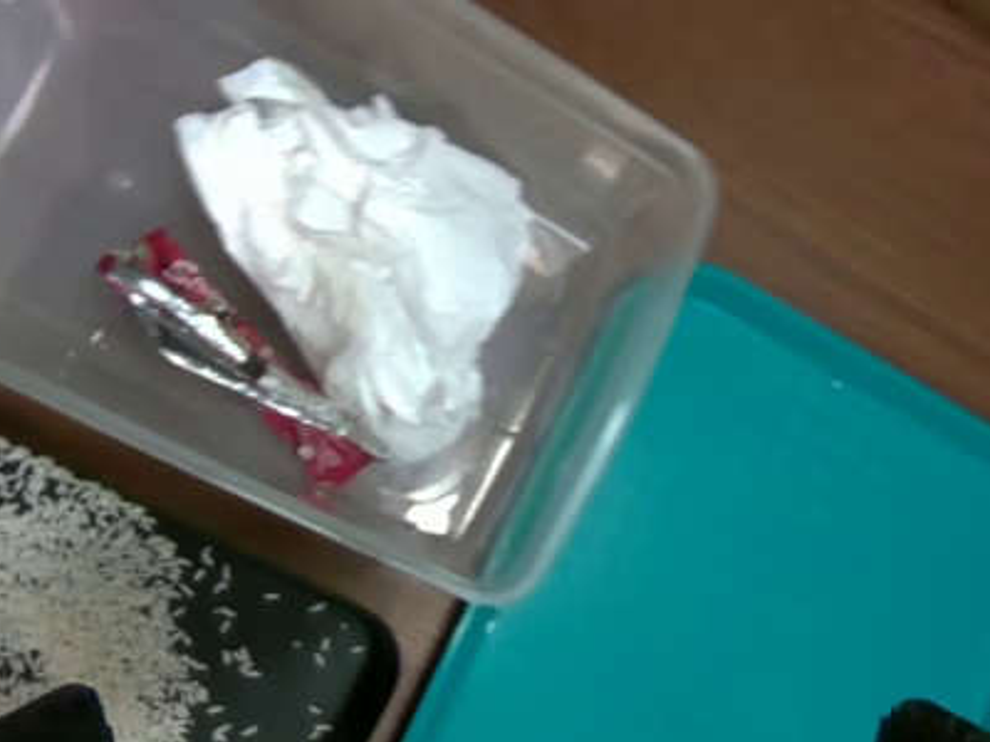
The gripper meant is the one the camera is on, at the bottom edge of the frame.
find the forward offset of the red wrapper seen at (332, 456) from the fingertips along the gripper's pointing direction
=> 23.7 cm
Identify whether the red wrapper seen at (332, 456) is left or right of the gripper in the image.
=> left
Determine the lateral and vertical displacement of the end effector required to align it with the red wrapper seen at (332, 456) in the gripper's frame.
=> 7.1 cm to the left / 8.3 cm down
